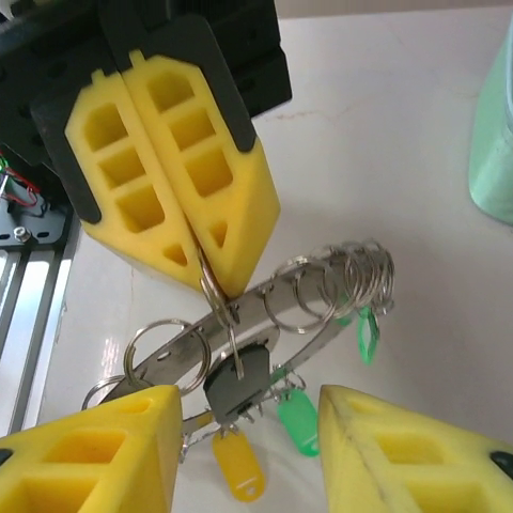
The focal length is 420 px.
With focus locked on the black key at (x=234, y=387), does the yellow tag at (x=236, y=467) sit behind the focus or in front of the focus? behind the focus
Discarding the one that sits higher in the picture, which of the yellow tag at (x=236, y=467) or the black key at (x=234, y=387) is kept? the yellow tag
